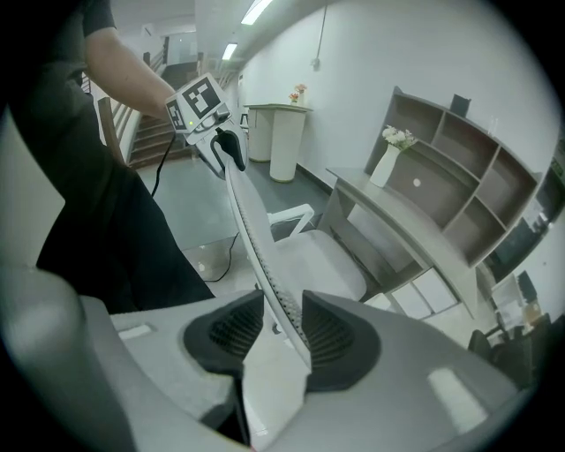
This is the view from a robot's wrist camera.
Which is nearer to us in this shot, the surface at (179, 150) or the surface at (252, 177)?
the surface at (252, 177)
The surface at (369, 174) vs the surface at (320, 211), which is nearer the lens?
the surface at (369, 174)
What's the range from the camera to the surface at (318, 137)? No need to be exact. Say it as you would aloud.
one hundred twenty-six centimetres
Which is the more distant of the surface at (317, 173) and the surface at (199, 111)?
the surface at (317, 173)
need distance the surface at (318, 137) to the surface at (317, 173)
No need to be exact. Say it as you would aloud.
forty centimetres
